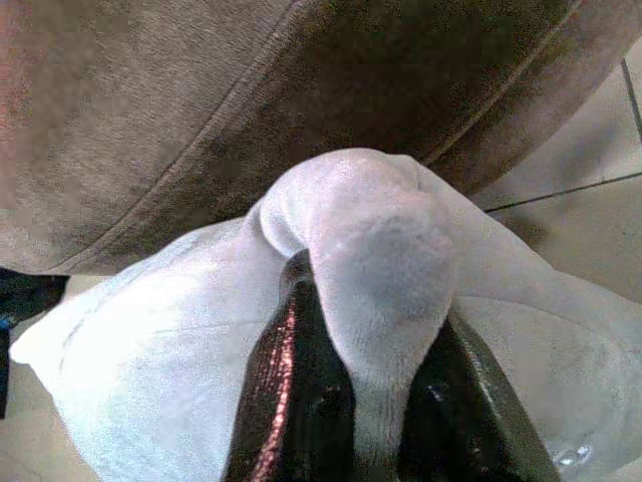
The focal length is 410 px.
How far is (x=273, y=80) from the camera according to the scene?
0.151 metres

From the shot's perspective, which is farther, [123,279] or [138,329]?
[123,279]

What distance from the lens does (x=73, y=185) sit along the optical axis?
0.584ft

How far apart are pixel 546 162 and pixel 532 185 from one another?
0.080ft

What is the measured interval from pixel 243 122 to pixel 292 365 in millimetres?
123

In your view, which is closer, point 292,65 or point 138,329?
point 138,329

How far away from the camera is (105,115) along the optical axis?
0.515 ft

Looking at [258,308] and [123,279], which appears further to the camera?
[123,279]

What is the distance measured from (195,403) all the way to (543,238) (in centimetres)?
36.0

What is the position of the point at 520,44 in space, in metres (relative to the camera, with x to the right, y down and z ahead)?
(0.090, -0.088, 0.184)

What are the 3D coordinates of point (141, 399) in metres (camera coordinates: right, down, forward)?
(-0.052, 0.046, 0.116)

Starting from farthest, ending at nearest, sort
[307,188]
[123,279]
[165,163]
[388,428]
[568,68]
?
[568,68]
[123,279]
[165,163]
[307,188]
[388,428]

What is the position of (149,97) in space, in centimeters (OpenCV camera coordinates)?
(-6.5, -5.2, 15.2)

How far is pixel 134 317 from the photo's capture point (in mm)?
127

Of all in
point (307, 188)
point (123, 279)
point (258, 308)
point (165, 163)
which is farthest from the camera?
point (123, 279)

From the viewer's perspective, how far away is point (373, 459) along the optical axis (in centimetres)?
6.1

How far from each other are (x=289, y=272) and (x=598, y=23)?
0.825 feet

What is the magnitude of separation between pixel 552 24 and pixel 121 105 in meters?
0.194

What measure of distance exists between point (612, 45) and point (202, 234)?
0.282 metres

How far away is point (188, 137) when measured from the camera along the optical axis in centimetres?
16.1

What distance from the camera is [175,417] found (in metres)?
0.112

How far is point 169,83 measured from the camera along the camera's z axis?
5.85 inches

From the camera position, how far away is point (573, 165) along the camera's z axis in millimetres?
368
